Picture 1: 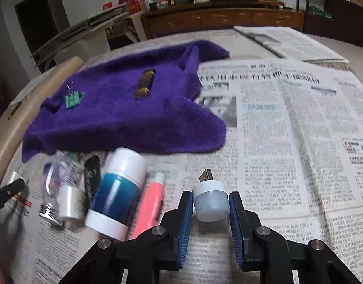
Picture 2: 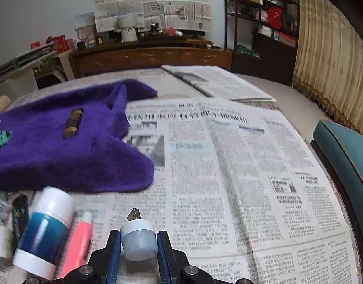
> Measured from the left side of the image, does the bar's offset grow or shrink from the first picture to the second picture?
shrink
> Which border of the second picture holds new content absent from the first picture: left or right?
right
